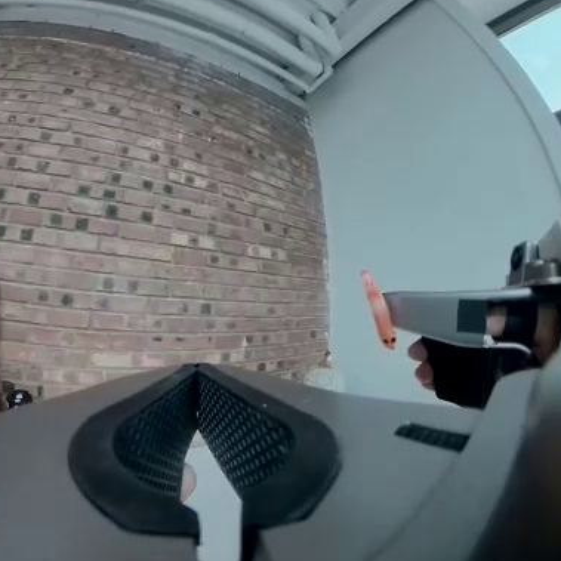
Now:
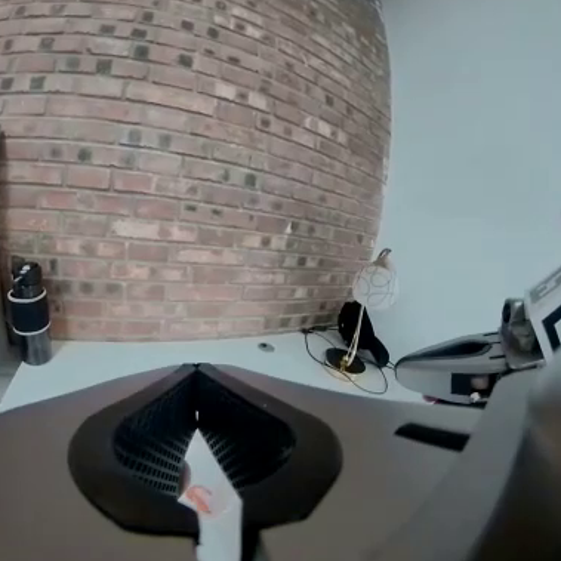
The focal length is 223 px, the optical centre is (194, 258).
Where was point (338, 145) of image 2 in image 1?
[279, 263]
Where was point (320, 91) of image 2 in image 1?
[258, 220]
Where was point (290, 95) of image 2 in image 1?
[233, 231]
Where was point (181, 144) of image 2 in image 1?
[146, 287]
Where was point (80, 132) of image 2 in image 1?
[63, 280]
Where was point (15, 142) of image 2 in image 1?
[7, 285]
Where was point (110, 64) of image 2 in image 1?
[87, 222]
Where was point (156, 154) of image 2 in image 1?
[126, 297]
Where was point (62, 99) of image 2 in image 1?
[48, 252]
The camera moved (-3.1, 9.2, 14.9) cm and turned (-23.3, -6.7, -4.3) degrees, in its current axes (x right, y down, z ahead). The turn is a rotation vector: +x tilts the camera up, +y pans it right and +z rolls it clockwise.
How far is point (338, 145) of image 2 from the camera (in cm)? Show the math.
In image 1: (279, 263)
Lens distortion: too large to triangulate
Estimated depth: about 66.4 cm
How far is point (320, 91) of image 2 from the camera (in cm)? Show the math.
In image 1: (258, 220)
Lens distortion: too large to triangulate
Estimated depth: about 59.3 cm
